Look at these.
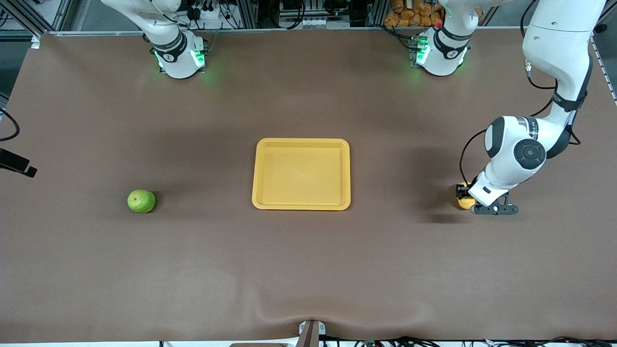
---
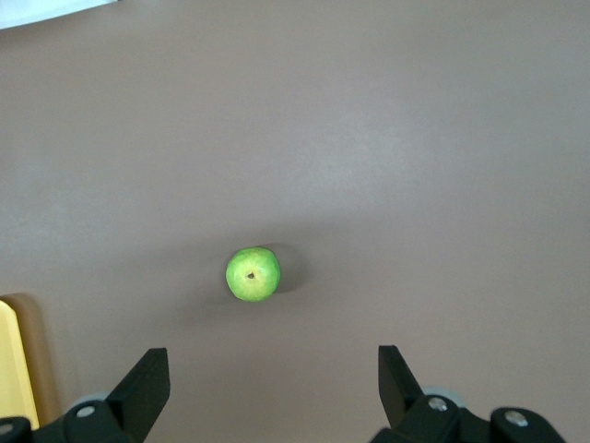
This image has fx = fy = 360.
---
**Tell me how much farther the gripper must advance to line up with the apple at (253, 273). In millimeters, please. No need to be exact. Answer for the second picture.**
327 millimetres.

